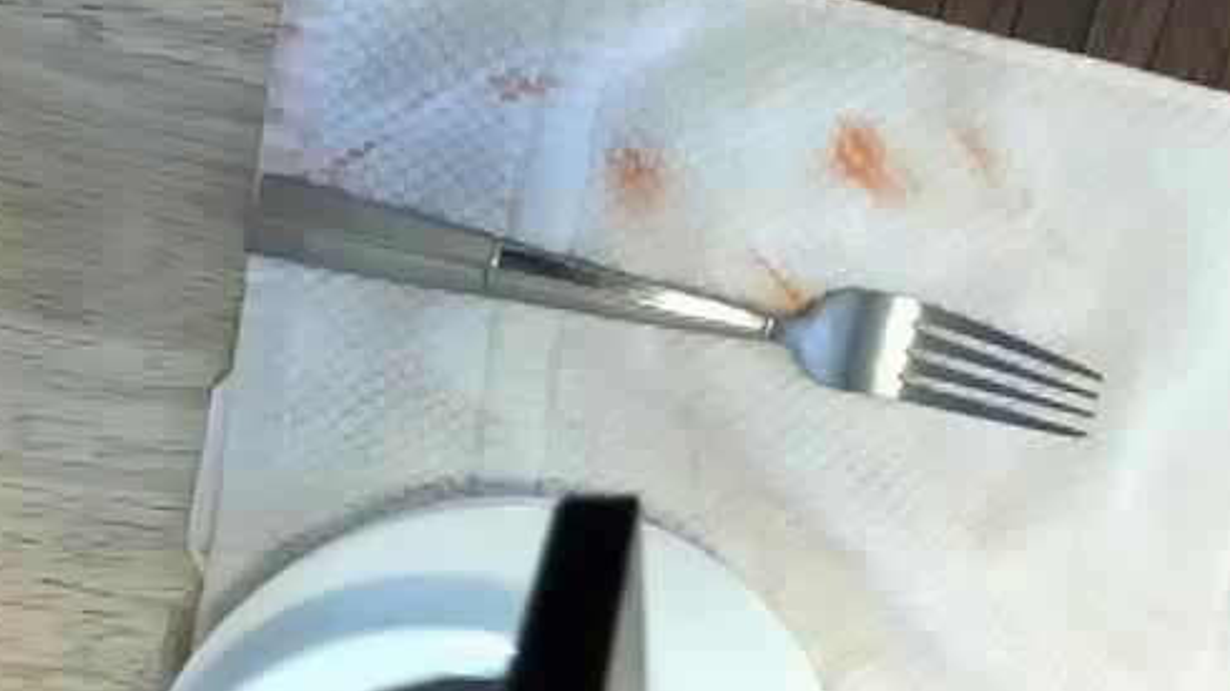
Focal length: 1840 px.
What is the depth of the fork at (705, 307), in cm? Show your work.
Real span ≈ 21.0 cm
Edges: (255, 212), (1098, 390)
Span in the image = √((1098 - 255)² + (390 - 212)²) = 862 px
Distance from the camera = focal length × real span / span in the image = 1840 × 21.0 / 862 = 44.8 cm
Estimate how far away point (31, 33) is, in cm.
41.0
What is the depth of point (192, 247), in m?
0.426
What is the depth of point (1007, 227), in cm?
46.0
